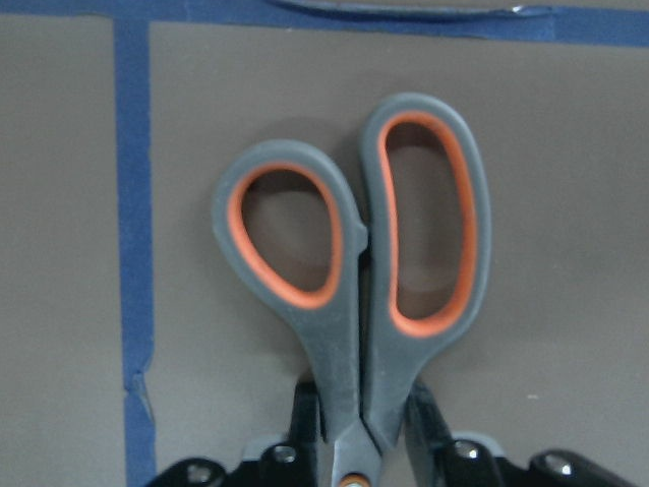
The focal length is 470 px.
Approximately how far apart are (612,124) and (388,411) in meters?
0.11

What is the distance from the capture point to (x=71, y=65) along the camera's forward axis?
5.18 inches

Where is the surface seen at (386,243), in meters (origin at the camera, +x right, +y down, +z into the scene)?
(0.017, 0.000, 0.134)

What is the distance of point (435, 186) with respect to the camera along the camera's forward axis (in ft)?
0.46

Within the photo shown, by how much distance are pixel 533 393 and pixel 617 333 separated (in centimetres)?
3.3

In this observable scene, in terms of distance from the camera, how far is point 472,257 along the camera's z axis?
140 mm

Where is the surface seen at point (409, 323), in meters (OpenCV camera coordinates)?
(0.025, 0.023, 0.138)

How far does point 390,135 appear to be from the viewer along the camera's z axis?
0.448 feet

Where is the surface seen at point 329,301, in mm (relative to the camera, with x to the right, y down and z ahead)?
(1, 16, 133)

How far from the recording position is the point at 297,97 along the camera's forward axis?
0.13m

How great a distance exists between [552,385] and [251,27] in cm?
14.3

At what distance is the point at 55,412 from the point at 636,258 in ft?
0.62

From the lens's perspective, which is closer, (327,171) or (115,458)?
(327,171)

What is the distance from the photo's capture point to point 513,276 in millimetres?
145

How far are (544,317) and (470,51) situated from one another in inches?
3.30

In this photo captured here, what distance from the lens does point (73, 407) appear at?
0.487ft

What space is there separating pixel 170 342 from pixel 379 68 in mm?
103

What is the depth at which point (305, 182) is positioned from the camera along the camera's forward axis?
13.8cm

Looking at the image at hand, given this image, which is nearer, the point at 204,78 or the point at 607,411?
the point at 204,78

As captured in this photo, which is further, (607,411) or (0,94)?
(607,411)

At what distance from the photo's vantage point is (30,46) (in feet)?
0.43
